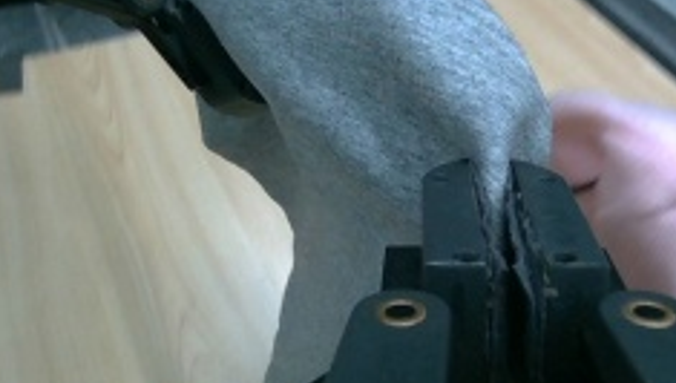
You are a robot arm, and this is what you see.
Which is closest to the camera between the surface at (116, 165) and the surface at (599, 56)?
the surface at (116, 165)
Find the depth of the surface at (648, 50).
1519 millimeters
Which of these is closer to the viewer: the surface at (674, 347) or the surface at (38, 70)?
the surface at (674, 347)
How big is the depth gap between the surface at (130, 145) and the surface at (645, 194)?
286 millimeters
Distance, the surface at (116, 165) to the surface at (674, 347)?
453 millimeters
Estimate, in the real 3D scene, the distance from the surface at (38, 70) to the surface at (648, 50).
1463 millimeters
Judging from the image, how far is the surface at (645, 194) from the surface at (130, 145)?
383 millimeters
